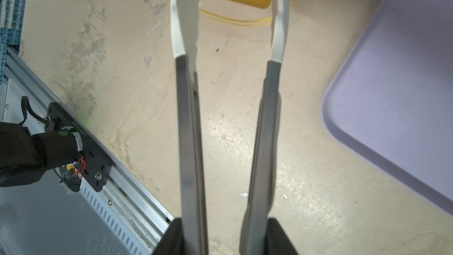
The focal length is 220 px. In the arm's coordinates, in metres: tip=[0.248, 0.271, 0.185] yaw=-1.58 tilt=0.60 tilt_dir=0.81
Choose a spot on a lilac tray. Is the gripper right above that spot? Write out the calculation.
Lilac tray: at (433, 99)
Where the gripper would land: (226, 234)
Error right in the picture ≈ 0.115 m
Error up in the picture ≈ 0.051 m
Picture right, in the arm's axes = (cos(yaw), sin(yaw)) = (cos(-1.58), sin(-1.58)) = (-0.009, -1.000)
Picture up, in the arm's axes = (-sin(yaw), cos(yaw)) = (1.000, -0.009)
Move = error right × picture right + error up × picture up = 0.115 × (-0.009, -1.000) + 0.051 × (1.000, -0.009) = (0.050, -0.115) m
New position = tip + move = (0.248, 0.271) + (0.050, -0.115) = (0.298, 0.156) m
Distance to move = √(0.050² + (-0.115)²) = 0.125 m
Lined up (within 0.02 m)? 0.125 ≥ 0.02, so no
